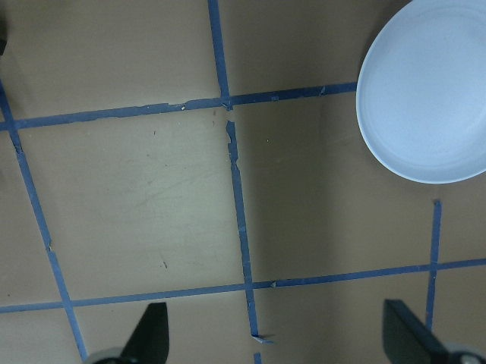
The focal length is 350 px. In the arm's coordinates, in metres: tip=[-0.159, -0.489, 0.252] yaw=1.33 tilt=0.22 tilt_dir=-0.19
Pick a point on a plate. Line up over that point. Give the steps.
Plate: at (421, 92)
Going straight down, the gripper lands at: (253, 160)
Gap right in the image ≈ 0.184 m
Gap up in the image ≈ 0.075 m
Image right, in the arm's axes = (cos(yaw), sin(yaw)) = (cos(1.33), sin(1.33)) = (0.238, 0.971)
Image up, in the arm's axes = (-sin(yaw), cos(yaw)) = (-0.971, 0.238)
Move = gap right * image right + gap up * image up = 0.184 * (0.238, 0.971) + 0.075 * (-0.971, 0.238) = (-0.029, 0.197) m
Target = tip + move = (-0.159, -0.489) + (-0.029, 0.197) = (-0.188, -0.292) m
Length of the move = sqrt((-0.029)^2 + 0.197^2) = 0.199 m
Lined up to begin with (within 0.02 m)? 0.199 >= 0.02, so no
